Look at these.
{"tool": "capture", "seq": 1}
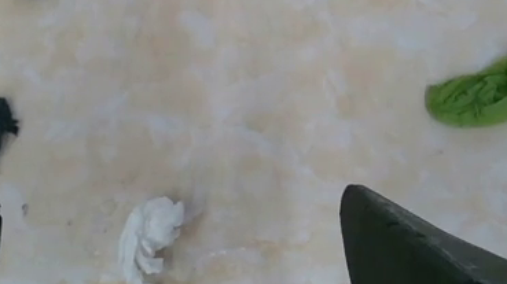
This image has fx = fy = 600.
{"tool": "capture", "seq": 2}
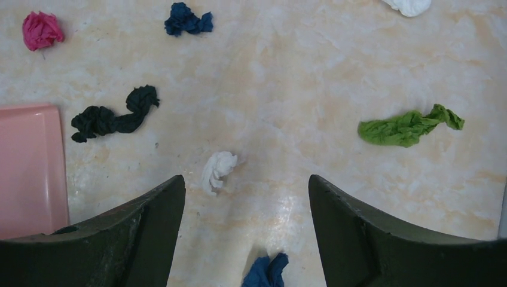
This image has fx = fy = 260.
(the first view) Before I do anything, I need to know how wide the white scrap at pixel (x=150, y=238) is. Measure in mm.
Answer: 23 mm
